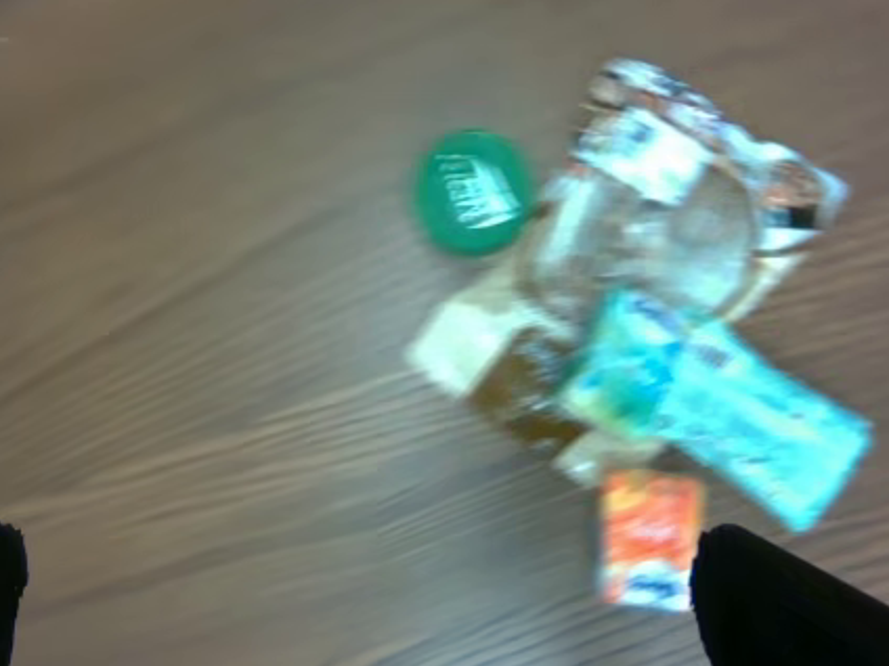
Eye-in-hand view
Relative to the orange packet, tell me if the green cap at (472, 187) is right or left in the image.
Left
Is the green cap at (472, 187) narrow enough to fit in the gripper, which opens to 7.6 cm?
Yep
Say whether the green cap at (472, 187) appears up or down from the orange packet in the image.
Up
